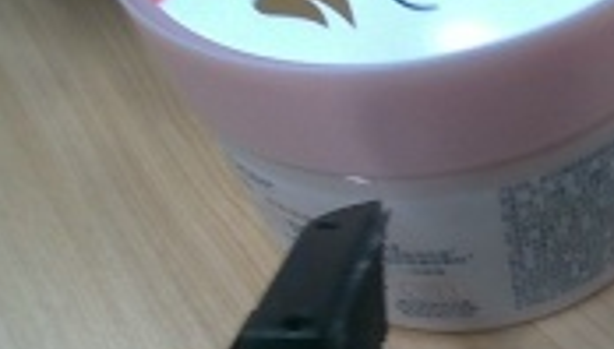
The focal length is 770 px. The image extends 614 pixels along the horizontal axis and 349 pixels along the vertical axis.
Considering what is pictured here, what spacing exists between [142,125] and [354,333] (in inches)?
5.35

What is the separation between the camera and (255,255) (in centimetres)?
16.8

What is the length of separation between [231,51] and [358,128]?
18 mm

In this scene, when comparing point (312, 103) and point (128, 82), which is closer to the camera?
point (312, 103)

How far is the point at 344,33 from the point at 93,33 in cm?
14.5

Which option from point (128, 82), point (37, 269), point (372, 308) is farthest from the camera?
point (128, 82)

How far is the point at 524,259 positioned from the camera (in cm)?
12.2

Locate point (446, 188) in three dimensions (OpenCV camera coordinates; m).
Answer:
(0.018, 0.002, 0.099)

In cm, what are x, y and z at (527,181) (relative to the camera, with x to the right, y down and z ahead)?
(3.2, 0.1, 10.7)

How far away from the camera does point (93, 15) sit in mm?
237

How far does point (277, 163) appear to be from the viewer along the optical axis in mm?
100

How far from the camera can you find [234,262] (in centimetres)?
16.8

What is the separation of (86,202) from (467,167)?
0.114m

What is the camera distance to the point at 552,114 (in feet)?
0.321

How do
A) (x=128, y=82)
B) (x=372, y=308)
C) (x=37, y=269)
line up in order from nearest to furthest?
(x=372, y=308) → (x=37, y=269) → (x=128, y=82)

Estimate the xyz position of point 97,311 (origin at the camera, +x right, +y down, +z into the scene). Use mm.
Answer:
(-43, 29, 171)

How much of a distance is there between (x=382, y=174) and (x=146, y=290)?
0.094 metres

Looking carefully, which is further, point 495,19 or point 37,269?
point 37,269

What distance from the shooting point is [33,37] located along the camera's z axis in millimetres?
239

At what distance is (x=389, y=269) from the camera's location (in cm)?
12.9

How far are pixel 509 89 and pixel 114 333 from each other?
10.6 cm

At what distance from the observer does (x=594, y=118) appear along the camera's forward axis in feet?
0.331
